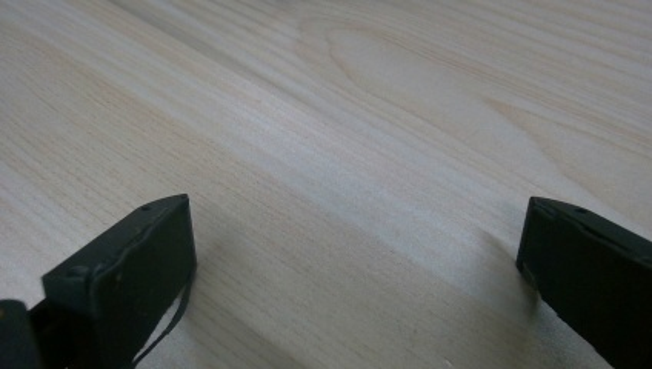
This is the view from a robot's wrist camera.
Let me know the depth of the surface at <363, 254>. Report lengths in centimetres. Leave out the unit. 9.9
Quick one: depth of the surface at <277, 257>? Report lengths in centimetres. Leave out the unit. 9.8
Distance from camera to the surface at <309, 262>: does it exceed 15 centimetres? no
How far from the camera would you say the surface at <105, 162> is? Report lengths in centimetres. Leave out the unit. 11.3
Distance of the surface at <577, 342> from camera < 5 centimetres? no
